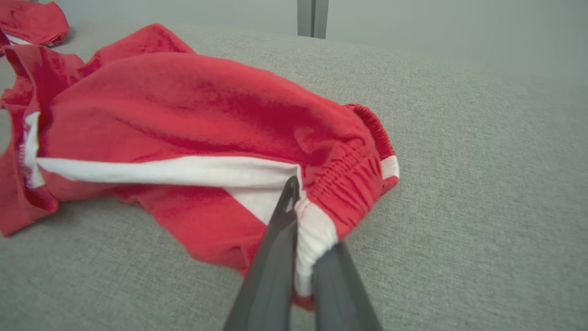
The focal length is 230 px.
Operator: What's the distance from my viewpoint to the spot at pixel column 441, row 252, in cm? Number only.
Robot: 12.7
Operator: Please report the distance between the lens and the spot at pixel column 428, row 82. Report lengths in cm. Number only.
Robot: 23.3
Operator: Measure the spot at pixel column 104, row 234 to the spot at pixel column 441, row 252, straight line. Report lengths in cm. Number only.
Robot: 20.0
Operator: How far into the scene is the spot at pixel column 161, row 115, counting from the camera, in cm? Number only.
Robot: 12.5
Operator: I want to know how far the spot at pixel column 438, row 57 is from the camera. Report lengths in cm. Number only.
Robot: 27.7
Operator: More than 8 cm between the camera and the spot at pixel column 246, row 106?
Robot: yes
